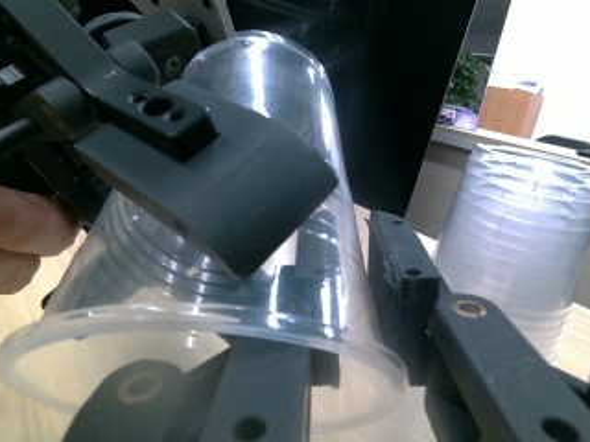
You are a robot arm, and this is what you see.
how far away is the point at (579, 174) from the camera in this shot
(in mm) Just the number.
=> 137
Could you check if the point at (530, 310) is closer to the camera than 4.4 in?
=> No.
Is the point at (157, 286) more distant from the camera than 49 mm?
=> Yes.
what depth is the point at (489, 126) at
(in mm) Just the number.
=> 1826
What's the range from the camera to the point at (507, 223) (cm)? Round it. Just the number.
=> 14
